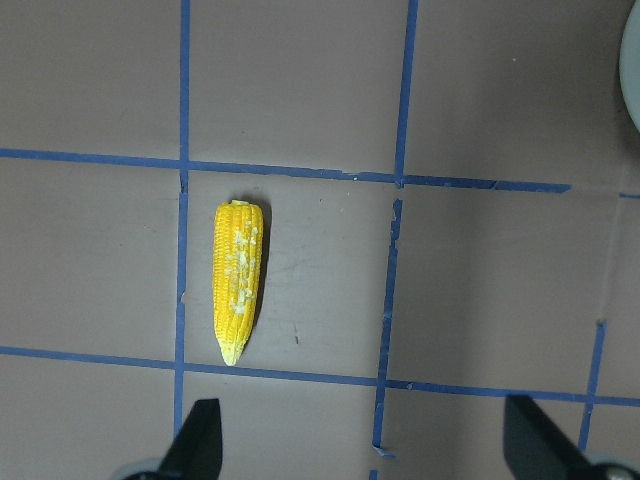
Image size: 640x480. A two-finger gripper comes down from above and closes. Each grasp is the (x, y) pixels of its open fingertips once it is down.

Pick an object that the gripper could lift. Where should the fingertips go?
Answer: [[208, 282], [268, 286]]

